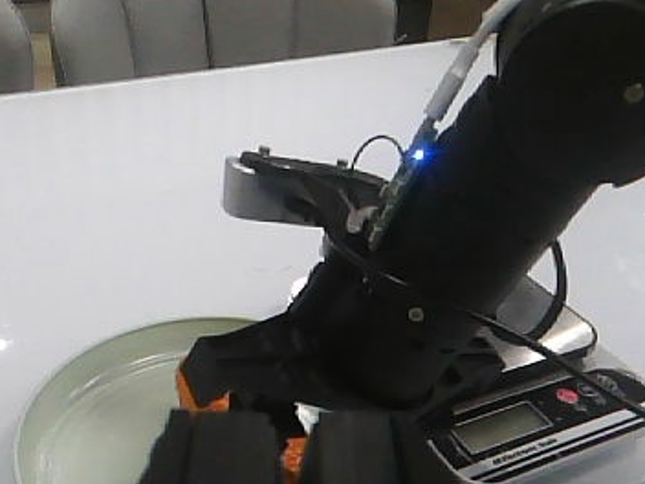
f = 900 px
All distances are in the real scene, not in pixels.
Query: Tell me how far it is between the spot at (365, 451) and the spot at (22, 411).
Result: 38.1 centimetres
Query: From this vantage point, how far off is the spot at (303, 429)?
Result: 33.7 centimetres
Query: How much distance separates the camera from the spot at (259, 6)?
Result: 127.3 centimetres
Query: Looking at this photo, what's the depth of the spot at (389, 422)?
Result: 11.2 centimetres
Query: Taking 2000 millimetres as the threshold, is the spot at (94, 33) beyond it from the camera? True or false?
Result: false
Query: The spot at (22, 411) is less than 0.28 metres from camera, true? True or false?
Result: false
